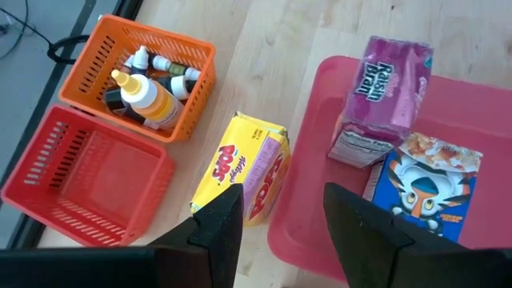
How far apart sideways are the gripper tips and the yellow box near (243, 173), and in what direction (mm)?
left: 19 millimetres
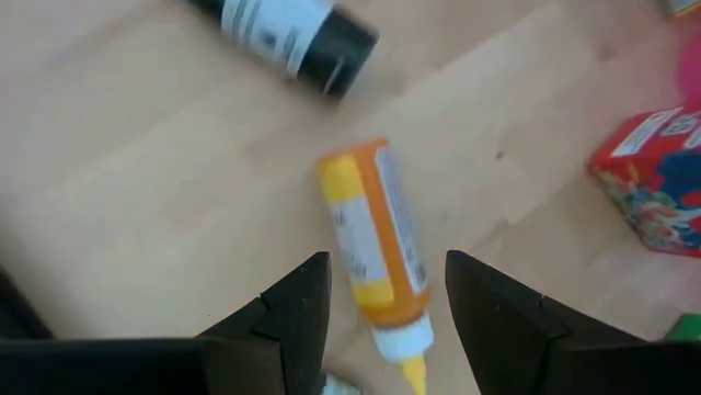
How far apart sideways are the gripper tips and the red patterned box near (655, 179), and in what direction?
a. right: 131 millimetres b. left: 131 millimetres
a
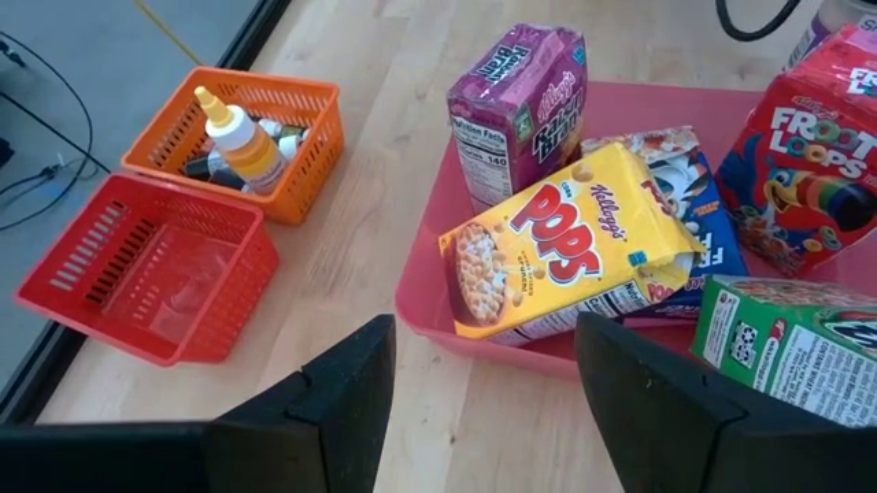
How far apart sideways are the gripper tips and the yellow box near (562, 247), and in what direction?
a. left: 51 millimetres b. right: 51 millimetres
b
